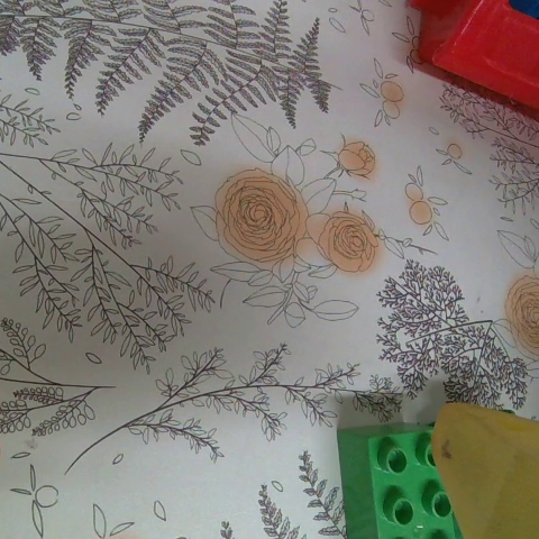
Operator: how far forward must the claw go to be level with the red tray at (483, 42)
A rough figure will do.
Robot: Still 0.13 m.
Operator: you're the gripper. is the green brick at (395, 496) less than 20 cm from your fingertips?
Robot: yes
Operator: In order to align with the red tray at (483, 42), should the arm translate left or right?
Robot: Going by the photo, right.
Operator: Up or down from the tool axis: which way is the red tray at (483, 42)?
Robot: The gripper should go up.
